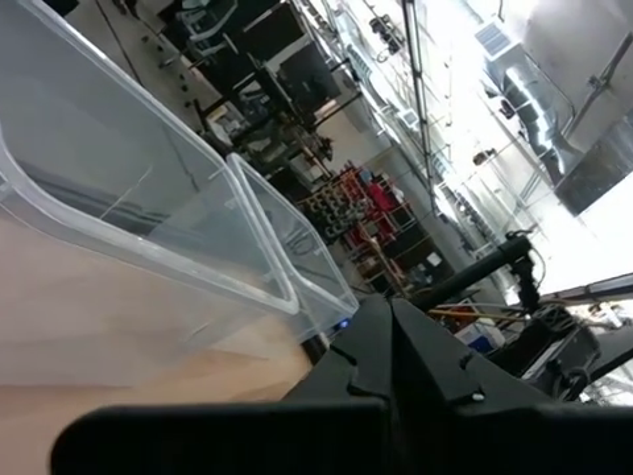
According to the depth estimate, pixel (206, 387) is 0.37 m from the camera.
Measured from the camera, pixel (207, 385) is 0.37 m away.
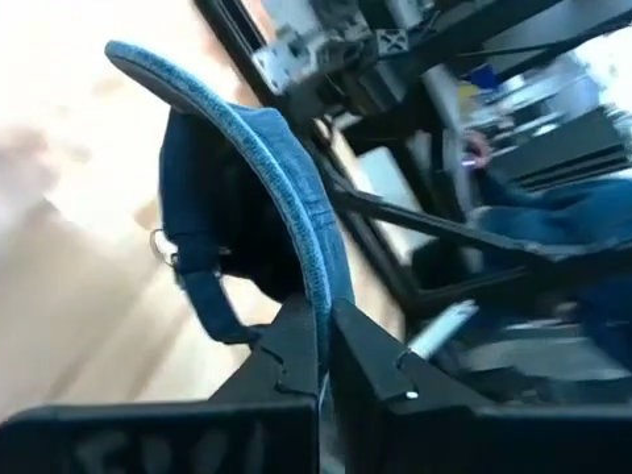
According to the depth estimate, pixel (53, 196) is 0.26 m from the camera.
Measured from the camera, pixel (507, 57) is 0.75 m away.
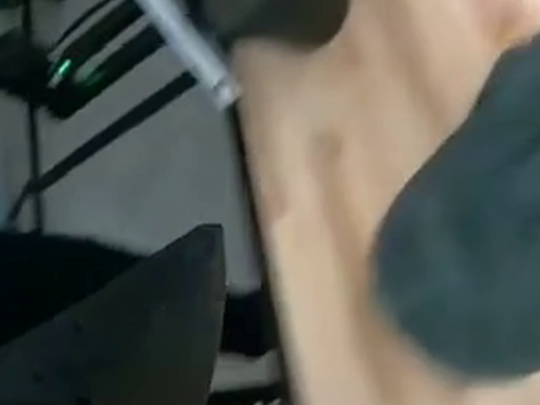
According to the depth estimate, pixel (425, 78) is 0.47 m from the camera.
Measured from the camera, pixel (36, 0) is 2.71 m away.
